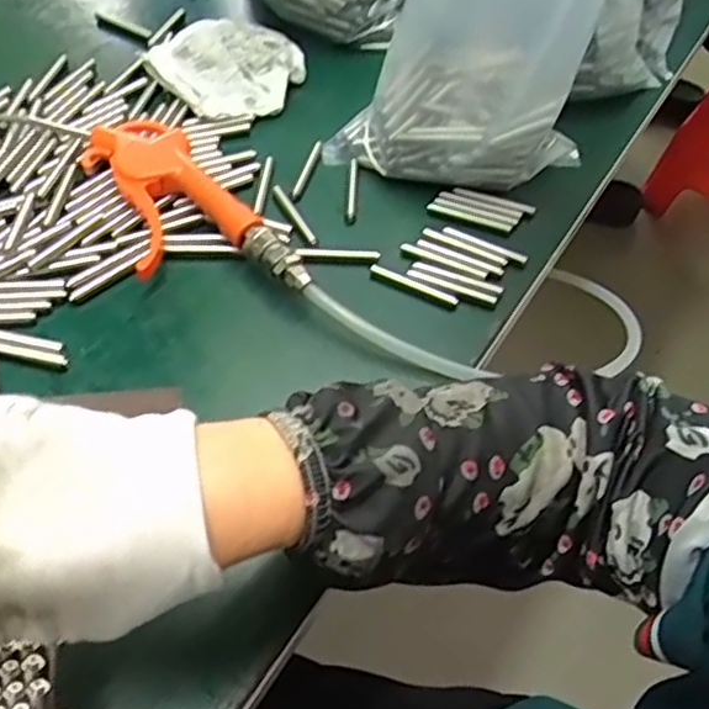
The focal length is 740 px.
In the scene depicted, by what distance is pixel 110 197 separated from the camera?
1.594 feet

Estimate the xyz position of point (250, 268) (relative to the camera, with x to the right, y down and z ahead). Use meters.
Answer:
(-0.065, -0.054, 0.464)

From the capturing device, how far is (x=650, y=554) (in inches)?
11.15

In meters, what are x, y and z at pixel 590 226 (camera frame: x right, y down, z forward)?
(0.590, -0.321, 1.861)

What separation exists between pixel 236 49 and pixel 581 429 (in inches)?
17.26

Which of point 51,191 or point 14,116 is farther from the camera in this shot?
point 14,116

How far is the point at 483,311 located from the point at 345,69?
0.928 feet

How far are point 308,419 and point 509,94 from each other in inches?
11.75

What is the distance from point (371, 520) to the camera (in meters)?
0.262

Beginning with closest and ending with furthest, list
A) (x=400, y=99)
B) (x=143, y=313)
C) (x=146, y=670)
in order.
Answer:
1. (x=146, y=670)
2. (x=143, y=313)
3. (x=400, y=99)

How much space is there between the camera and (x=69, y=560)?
228mm

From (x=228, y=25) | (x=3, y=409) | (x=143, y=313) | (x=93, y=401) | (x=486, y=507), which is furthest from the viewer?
(x=228, y=25)

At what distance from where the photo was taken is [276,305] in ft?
1.498

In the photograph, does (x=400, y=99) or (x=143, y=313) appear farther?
(x=400, y=99)

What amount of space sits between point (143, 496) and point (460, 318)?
26.9cm

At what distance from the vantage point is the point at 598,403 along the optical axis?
0.306 m

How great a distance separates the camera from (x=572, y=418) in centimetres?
30.2

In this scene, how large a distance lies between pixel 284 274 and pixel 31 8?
0.384 m

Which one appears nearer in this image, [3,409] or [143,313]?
[3,409]

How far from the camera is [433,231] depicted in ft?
1.619

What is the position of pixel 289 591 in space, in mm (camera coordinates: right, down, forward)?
(-30, 107, 337)

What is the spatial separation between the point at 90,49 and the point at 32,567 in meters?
0.491

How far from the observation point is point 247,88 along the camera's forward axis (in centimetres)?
57.1
